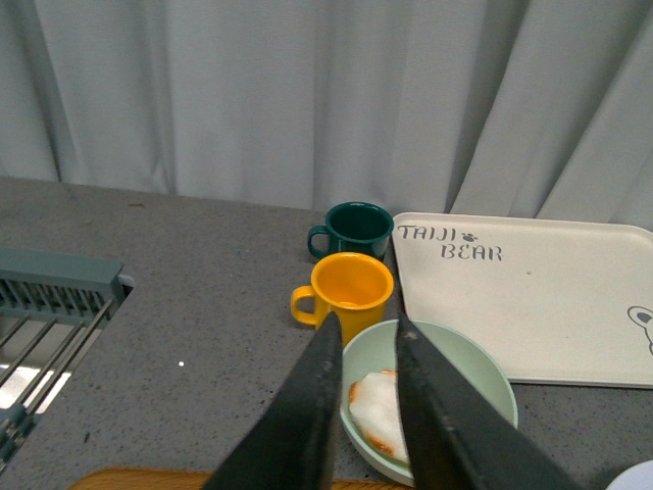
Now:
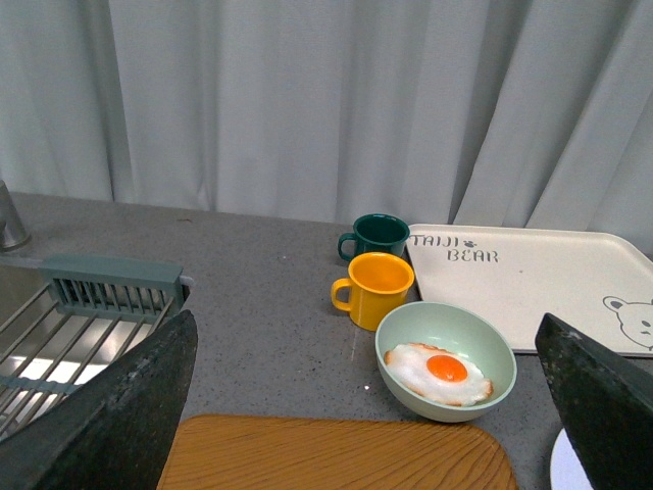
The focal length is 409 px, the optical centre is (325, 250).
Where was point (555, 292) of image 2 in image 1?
[569, 300]
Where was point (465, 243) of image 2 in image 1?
[464, 236]
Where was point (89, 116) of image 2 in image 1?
[17, 80]
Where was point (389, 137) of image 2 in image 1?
[374, 108]
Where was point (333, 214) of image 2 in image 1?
[310, 199]
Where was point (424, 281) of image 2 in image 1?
[411, 285]
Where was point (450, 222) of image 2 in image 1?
[447, 210]
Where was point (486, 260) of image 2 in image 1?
[487, 258]
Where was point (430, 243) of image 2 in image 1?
[421, 236]
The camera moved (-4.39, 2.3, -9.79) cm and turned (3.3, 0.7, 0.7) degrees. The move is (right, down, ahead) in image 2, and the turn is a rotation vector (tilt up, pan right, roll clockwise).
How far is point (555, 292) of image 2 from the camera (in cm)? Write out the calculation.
Match in image 1: (569, 300)
Lens distortion: small
Corrected for the turn = (569, 300) rotated by (-3.3, -0.7, -0.7) degrees = (565, 321)
Shift in y = 321 - 292 = 29 px
Pixels from centre = 321 - 250 = 71 px
Depth = (focal length * move down - pixels from centre * move ahead) / shift = (409 * 2.3 - 71 * (-9.79)) / 29 = (940.7 - (-695.09)) / 29 = 1635.79 / 29 = 56.4 cm
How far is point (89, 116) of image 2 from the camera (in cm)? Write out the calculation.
Match in image 1: (17, 80)
Lens distortion: small
Corrected for the turn = (17, 80) rotated by (-3.3, -0.7, -0.7) degrees = (14, 109)
Shift in x = 14 - 89 = -75 px
Pixels from centre = 14 - 325 = -311 px
Depth = (focal length * move right - pixels from centre * move ahead) / shift = (409 * (-4.39) - (-311) * (-9.79)) / (-75) = (-1795.51 - 3044.69) / (-75) = -4840.2 / (-75) = 64.5 cm
